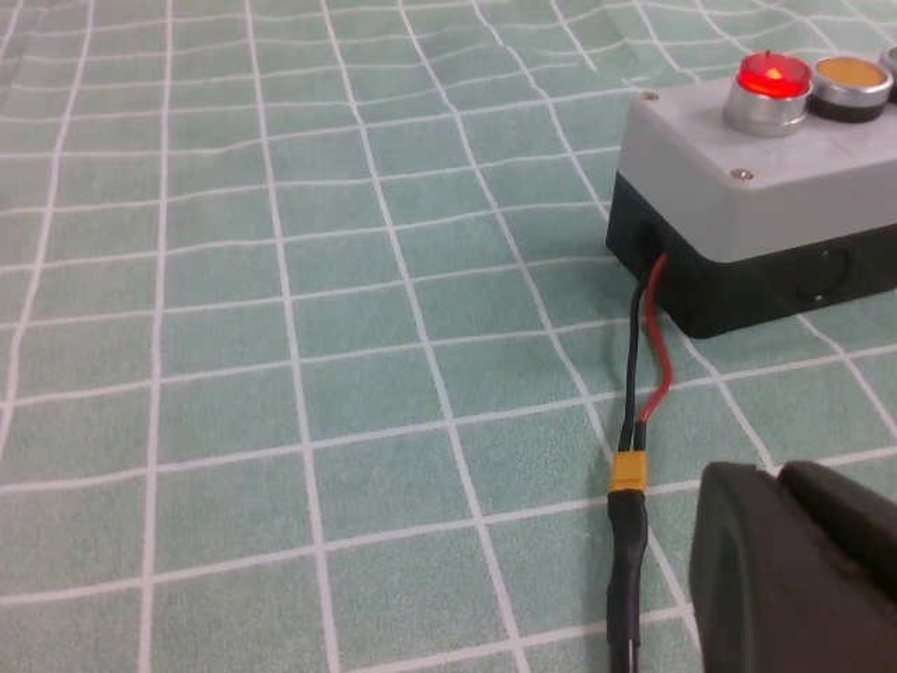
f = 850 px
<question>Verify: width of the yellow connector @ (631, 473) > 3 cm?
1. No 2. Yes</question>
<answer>1</answer>
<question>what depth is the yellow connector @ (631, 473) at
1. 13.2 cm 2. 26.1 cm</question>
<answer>2</answer>
